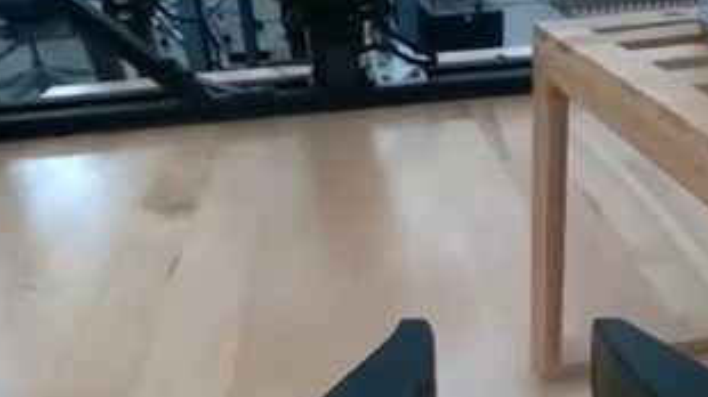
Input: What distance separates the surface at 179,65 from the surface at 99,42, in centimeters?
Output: approx 7.8 cm
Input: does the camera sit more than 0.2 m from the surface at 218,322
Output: yes
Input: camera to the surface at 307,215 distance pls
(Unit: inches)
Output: Close to 21.1 in.
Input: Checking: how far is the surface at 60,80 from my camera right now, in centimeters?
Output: About 81.5 cm from the camera.
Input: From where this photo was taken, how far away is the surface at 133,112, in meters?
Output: 0.751 m, roughly.
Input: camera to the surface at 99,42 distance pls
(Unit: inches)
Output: 29.8 in.
